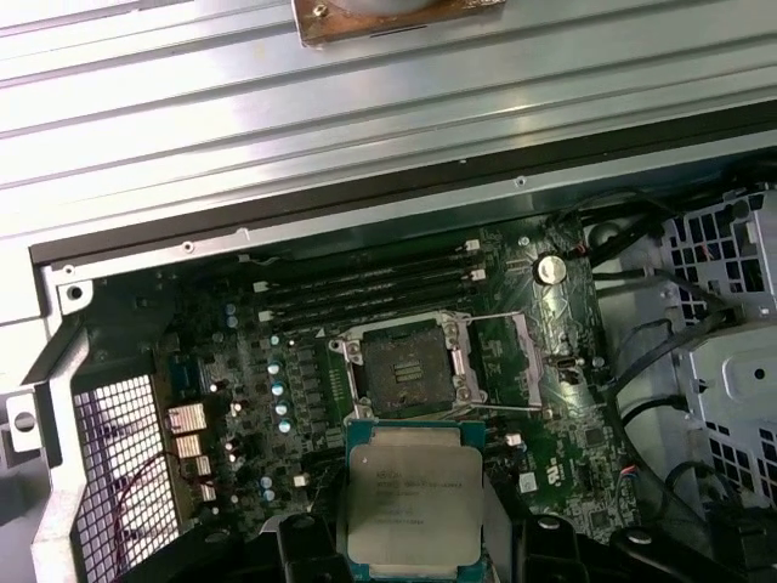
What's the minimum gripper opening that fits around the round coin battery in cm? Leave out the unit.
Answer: 2.4
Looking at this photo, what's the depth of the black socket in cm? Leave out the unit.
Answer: 34.2
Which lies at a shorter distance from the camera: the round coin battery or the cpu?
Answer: cpu
